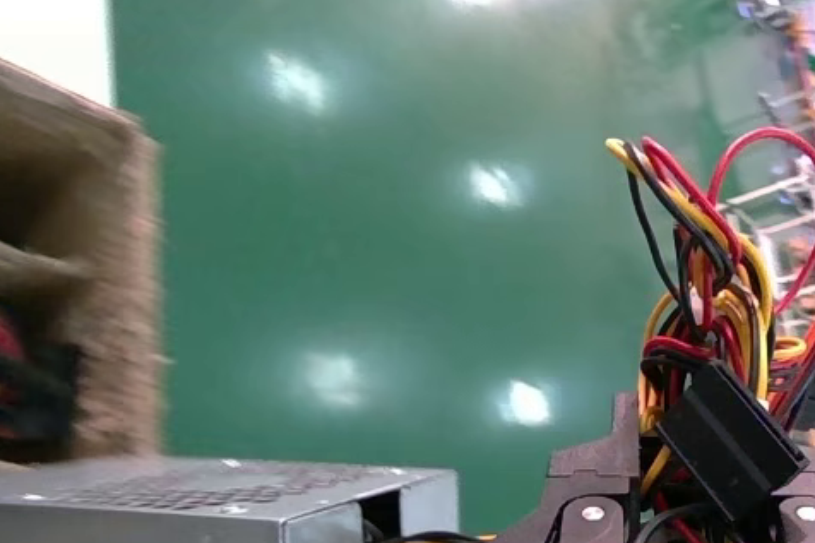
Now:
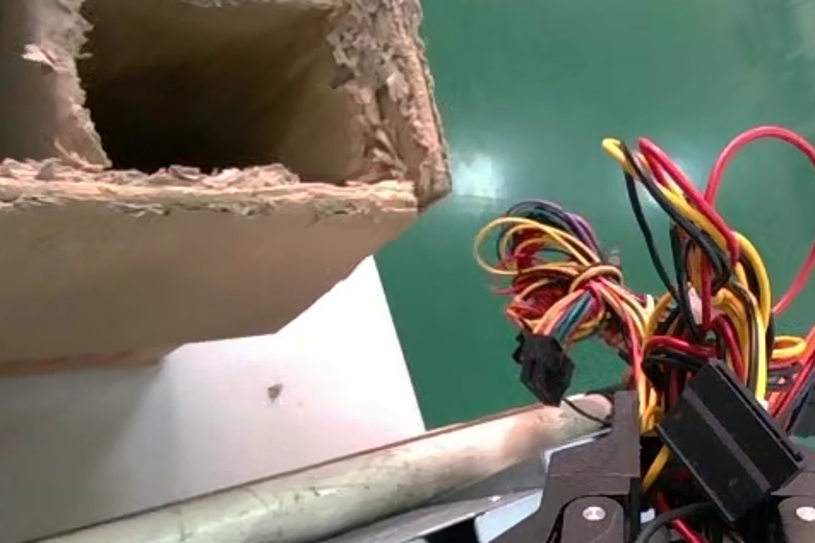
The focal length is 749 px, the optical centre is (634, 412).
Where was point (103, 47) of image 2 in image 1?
out of view
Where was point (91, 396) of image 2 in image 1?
out of view
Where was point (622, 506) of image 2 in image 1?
on the gripper
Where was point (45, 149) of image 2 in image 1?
out of view
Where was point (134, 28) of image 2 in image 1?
out of view
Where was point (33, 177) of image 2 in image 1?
out of view
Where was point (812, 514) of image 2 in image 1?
on the gripper
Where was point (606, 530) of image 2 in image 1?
on the gripper
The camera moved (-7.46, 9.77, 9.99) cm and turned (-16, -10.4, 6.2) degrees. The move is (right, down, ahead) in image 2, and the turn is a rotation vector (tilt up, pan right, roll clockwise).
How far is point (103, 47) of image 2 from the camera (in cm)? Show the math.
Match in image 1: out of view, so can't triangulate
Depth by eye ≈ 25.4 cm
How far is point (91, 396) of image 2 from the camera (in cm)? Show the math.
Match in image 1: out of view, so can't triangulate
Depth by eye ≈ 37.4 cm
